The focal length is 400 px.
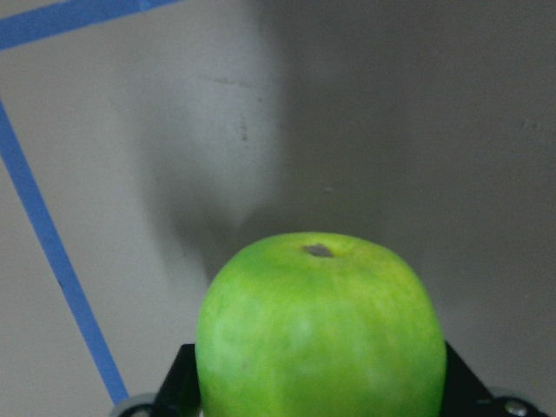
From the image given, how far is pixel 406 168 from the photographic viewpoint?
5.99 inches

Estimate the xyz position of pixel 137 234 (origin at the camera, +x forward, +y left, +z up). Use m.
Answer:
(0.165, 0.059, -0.010)

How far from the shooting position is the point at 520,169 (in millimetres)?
151

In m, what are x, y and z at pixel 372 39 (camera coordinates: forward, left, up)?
(0.137, -0.031, 0.058)

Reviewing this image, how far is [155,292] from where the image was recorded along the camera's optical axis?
17.5cm

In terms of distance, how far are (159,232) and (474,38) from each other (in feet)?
0.448

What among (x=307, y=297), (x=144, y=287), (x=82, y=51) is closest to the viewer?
(x=307, y=297)

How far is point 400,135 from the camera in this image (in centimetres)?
14.8

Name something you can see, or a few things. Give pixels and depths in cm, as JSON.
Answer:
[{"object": "green apple", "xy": [321, 330], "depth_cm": 11.3}]

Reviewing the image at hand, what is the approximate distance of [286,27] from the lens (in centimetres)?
13.7

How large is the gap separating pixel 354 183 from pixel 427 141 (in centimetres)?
3.1

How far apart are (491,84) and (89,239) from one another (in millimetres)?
165

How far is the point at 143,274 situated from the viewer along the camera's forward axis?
172 mm

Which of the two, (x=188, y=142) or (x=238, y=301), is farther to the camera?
(x=188, y=142)

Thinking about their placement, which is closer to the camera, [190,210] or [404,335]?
[404,335]

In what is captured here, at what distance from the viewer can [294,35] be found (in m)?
0.137

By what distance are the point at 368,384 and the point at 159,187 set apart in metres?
0.103

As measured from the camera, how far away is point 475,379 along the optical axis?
4.64 inches
